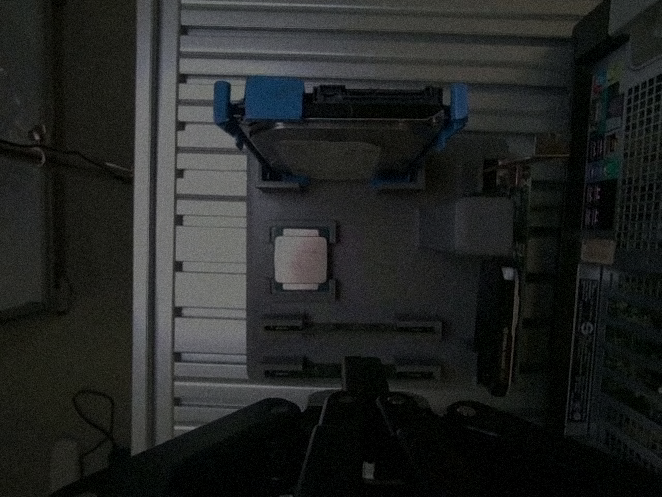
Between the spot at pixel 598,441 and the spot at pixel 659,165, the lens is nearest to the spot at pixel 659,165.
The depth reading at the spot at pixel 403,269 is 339 mm.
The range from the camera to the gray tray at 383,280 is 340 mm.
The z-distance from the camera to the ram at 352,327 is 341 mm.
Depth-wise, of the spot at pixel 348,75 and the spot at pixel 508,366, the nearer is the spot at pixel 508,366.
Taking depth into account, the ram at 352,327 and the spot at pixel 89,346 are 1155 mm apart.
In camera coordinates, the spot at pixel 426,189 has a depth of 337 mm.
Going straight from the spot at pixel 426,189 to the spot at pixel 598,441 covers 244 mm.
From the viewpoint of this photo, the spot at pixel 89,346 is 1204 mm away.
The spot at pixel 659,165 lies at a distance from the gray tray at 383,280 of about 199 mm.
